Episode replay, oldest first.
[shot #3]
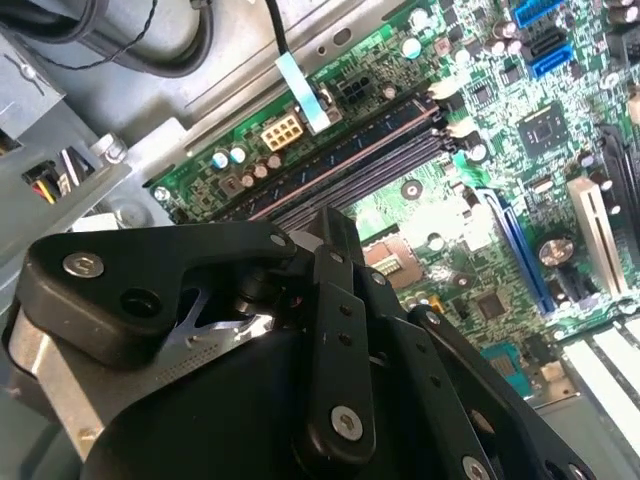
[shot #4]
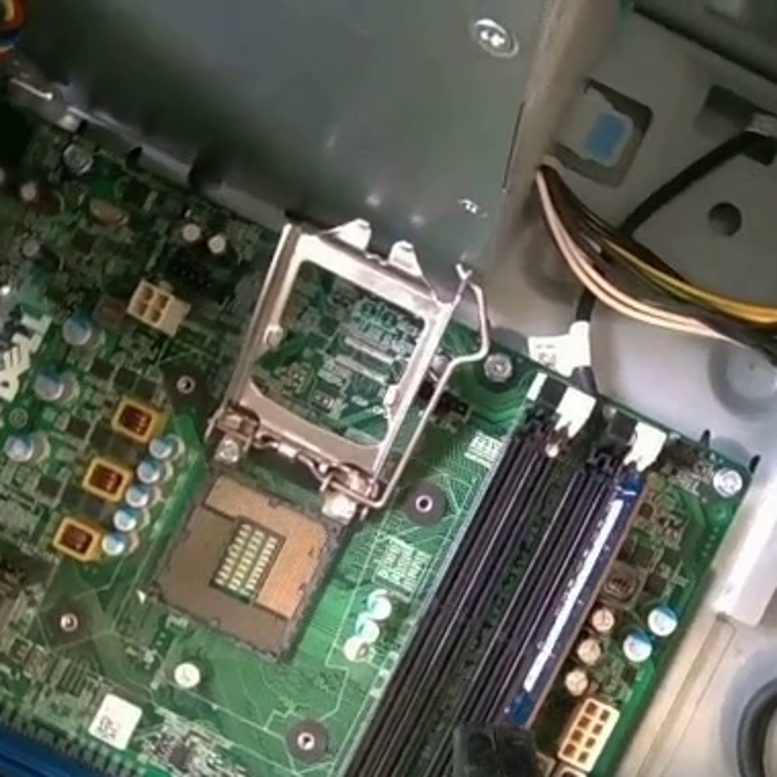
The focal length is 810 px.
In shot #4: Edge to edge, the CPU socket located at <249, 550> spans 4.0 centimeters.
